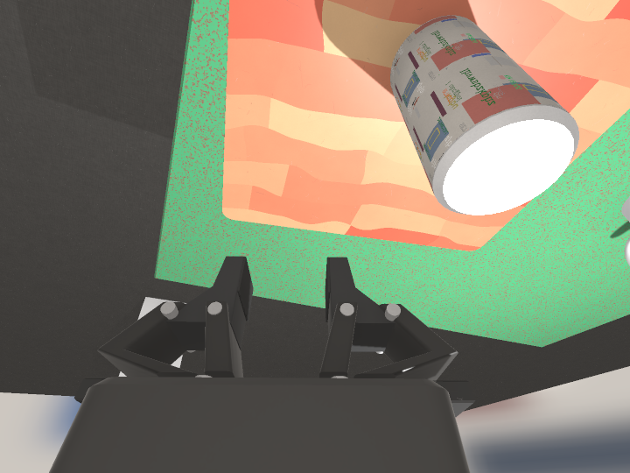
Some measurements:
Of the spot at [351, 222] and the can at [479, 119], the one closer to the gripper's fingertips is the can at [479, 119].
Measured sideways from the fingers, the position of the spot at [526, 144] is 10.5 cm to the right.
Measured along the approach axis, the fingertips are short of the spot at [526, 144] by 4.9 cm.
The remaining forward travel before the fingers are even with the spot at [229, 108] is 16.8 cm.
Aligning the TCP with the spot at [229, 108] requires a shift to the left.
